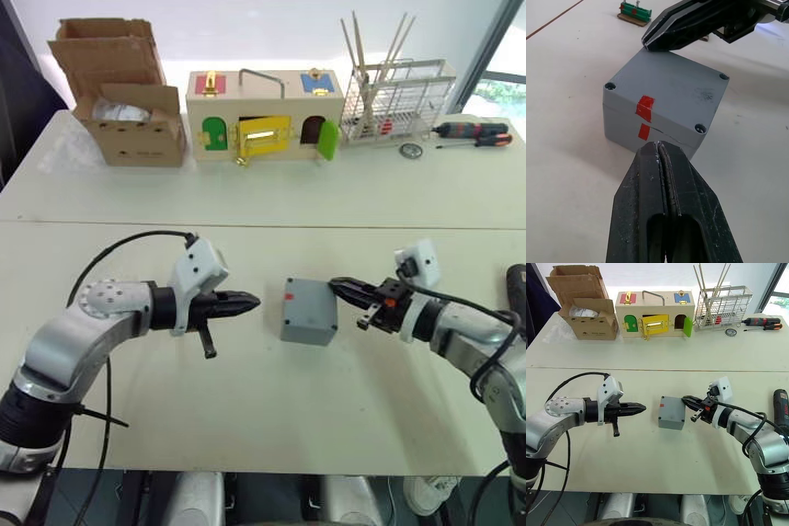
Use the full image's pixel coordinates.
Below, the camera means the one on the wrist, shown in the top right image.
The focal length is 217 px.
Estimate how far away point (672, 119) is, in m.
0.138
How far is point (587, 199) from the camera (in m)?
0.158
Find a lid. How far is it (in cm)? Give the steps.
Location: (671, 90)
Edges: (619, 71), (715, 112)
Size in the image = sqrt((715 - 619)**2 + (112 - 71)**2) = 104 px
Real size ~ 7.4 cm
Depth = focal length * real size / size in the image = 217 * 7.4 / 104 = 15.4 cm
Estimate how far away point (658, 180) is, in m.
0.067
